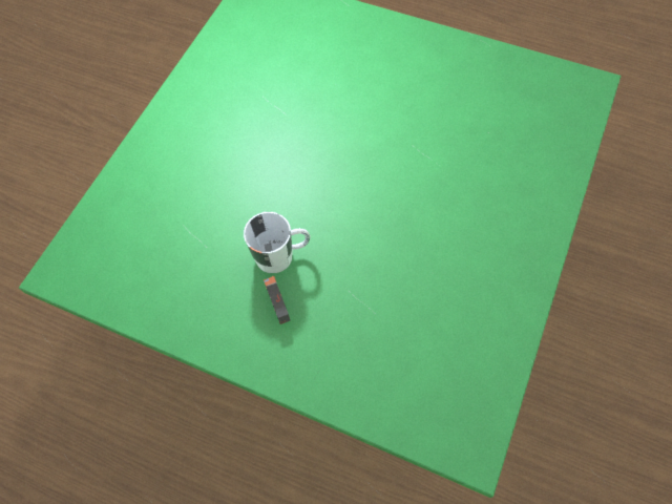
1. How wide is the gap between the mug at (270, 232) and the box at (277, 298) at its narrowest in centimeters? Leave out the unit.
1.9
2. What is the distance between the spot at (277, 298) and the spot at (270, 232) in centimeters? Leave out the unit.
14.6
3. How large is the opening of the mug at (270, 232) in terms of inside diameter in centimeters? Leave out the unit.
8.3
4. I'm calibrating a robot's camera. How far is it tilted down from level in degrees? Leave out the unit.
63
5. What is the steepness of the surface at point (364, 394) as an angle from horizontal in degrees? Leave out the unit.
0
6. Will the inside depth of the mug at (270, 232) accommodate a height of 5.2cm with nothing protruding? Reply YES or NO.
YES
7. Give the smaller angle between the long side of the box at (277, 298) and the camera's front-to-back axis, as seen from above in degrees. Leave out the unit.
18
